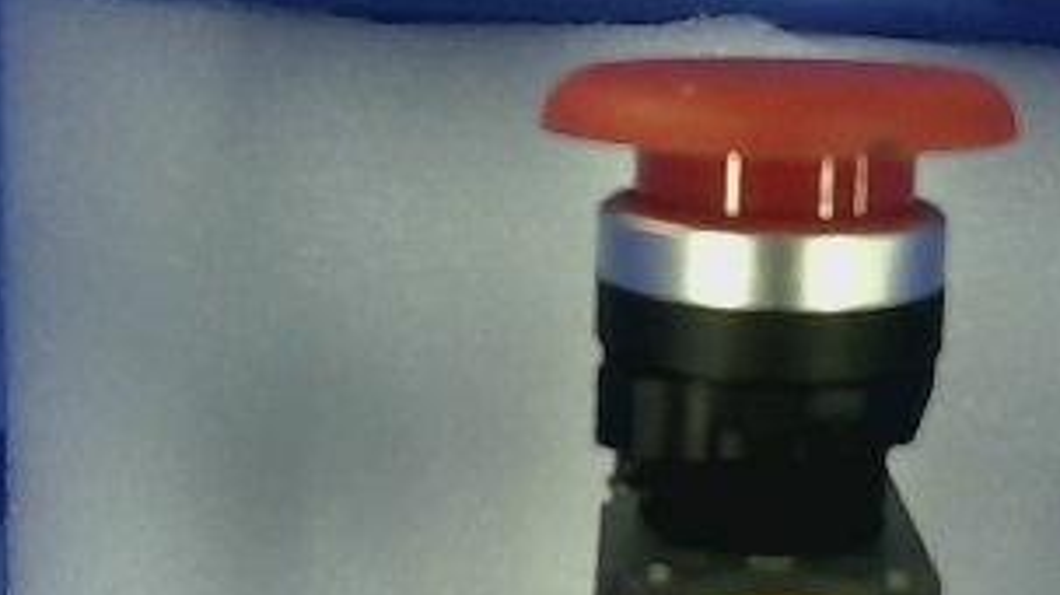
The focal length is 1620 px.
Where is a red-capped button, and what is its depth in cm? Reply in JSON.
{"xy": [743, 138], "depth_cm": 12.7}
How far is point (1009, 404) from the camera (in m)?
0.205
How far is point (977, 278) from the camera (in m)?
0.202
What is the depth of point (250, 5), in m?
0.194
